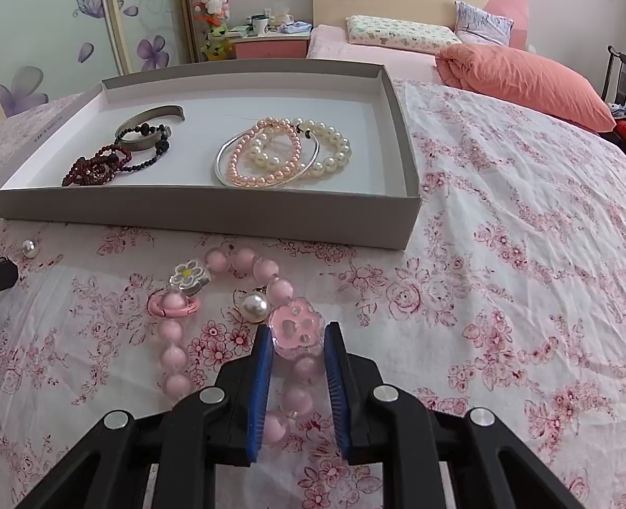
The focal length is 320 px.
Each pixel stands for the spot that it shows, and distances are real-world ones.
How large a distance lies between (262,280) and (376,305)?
53 millimetres

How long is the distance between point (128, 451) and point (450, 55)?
1445 mm

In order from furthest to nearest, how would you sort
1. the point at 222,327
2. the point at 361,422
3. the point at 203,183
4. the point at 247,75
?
the point at 247,75 > the point at 203,183 > the point at 222,327 > the point at 361,422

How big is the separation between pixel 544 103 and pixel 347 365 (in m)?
1.201

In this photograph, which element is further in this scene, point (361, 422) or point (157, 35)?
point (157, 35)

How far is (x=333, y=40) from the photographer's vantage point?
1433 millimetres

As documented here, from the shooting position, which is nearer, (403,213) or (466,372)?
(466,372)

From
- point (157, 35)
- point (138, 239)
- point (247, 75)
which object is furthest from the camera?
point (157, 35)

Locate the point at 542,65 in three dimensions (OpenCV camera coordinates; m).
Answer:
(0.868, -0.698, 0.799)

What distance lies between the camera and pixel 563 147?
257mm

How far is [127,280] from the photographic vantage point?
0.144 m

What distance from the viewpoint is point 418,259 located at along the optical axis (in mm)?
155

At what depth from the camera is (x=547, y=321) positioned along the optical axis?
130mm

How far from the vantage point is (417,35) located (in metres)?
1.343

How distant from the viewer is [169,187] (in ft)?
0.448

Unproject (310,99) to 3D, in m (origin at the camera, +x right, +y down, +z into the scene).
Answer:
(-0.001, -0.142, 0.268)

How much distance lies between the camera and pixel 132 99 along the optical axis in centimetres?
28.8

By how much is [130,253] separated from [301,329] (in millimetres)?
105

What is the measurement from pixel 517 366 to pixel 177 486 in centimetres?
13.8

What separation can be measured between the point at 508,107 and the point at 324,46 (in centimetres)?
136.9

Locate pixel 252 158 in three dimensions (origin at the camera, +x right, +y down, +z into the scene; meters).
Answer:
(-0.039, -0.063, 0.199)

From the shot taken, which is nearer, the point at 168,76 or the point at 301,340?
the point at 301,340

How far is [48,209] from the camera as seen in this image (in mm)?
157
